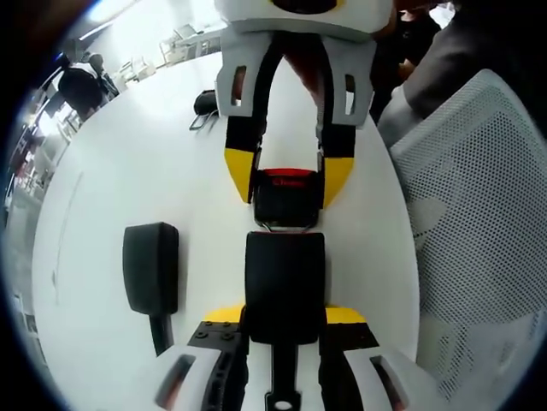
Prompt: quick q: the point at [280, 88] farther from cam than the point at [195, 234]?
(A) Yes
(B) No
Response: A

Prompt: depth from camera for the point at [210, 122]
(A) 0.188 meters
(B) 0.113 meters
Response: A

Prompt: Could you estimate how far the point at [241, 181] is from the camera?
(A) 0.130 meters
(B) 0.285 meters
(C) 0.625 meters
(D) 1.369 meters
Response: A

Prompt: From the camera, how far is the point at [282, 220]?
(A) 0.534 meters
(B) 0.263 meters
(C) 0.129 meters
(D) 0.064 meters
Response: C

Prompt: In three-dimensional space, how far apart are the point at [142, 258] and the point at [195, 234]?
(A) 0.074 meters
(B) 0.050 meters
(C) 0.109 meters
Response: B

Prompt: Report the point-to-point distance between the point at [290, 81] and the point at [241, 181].
(A) 0.212 meters
(B) 0.337 meters
Response: A

